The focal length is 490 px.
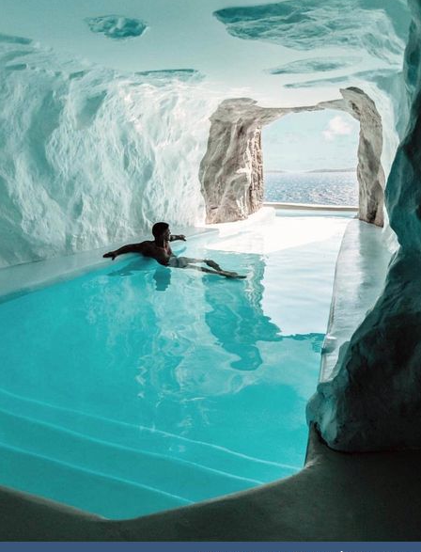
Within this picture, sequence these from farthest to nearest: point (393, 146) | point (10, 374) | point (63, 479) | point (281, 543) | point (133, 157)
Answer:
point (133, 157), point (393, 146), point (10, 374), point (63, 479), point (281, 543)

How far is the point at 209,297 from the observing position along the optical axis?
5.44 metres

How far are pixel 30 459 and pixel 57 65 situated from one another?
476 cm

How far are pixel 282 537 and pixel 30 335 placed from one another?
10.9 feet

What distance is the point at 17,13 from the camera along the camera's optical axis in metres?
4.00

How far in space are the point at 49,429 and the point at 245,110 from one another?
29.6ft

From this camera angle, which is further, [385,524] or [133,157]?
[133,157]

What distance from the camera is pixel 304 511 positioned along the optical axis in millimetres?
1456

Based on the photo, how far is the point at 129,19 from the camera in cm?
422

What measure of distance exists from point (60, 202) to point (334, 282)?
383cm

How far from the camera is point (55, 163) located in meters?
6.59

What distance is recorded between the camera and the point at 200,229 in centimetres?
1003

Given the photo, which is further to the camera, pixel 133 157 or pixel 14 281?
pixel 133 157

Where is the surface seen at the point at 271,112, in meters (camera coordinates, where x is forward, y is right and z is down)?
(10.88, 1.34, -3.60)

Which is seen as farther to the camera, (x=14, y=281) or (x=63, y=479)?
(x=14, y=281)

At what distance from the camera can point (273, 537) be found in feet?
4.39

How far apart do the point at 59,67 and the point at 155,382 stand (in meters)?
4.21

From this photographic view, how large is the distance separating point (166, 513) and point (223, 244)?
794cm

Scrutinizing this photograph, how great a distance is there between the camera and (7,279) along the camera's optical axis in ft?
17.6

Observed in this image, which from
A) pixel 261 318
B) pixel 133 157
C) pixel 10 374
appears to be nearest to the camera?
pixel 10 374

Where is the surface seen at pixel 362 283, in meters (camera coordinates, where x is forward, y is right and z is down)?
(4.74, 1.46, 0.07)

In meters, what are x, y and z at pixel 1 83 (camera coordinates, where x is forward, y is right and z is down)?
(5.51, -2.33, -2.15)

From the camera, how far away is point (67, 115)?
6.63 meters
